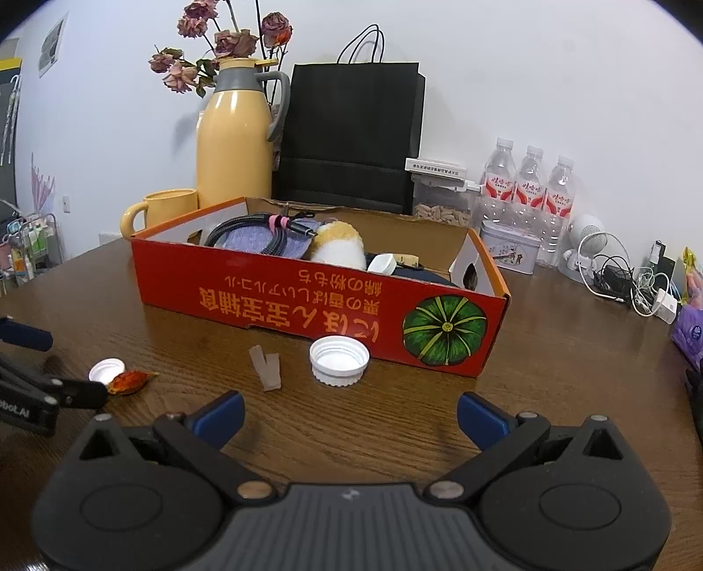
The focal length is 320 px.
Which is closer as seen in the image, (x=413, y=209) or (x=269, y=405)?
(x=269, y=405)

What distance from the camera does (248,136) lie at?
44.7cm

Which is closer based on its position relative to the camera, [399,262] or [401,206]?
[399,262]

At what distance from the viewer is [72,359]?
0.642ft

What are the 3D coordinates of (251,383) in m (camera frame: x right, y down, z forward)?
(-0.067, 0.045, 0.209)

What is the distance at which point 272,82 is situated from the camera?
19.73 inches

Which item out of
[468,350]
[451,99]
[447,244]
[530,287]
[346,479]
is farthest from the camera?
[451,99]

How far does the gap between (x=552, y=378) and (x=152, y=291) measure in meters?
0.377

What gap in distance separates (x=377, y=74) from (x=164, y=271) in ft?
1.554

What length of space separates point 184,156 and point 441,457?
95.8cm

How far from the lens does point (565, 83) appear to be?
41.0 cm

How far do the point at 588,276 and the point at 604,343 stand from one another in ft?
0.943

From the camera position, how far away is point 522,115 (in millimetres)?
479

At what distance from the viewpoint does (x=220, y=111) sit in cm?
42.0

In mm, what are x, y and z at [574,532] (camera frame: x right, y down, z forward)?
(38, 37, 36)

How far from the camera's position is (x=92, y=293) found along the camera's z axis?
0.960ft

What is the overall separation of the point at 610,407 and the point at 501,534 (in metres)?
0.265

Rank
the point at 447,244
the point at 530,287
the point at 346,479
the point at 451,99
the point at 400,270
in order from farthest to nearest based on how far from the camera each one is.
the point at 451,99 > the point at 530,287 > the point at 447,244 > the point at 400,270 > the point at 346,479

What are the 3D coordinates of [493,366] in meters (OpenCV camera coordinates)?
(0.119, 0.041, 0.254)

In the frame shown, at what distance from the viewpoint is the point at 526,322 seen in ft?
1.095

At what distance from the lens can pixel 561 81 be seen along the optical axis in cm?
41.1

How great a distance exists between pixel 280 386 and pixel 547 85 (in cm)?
69.1

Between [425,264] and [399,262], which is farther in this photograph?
[425,264]
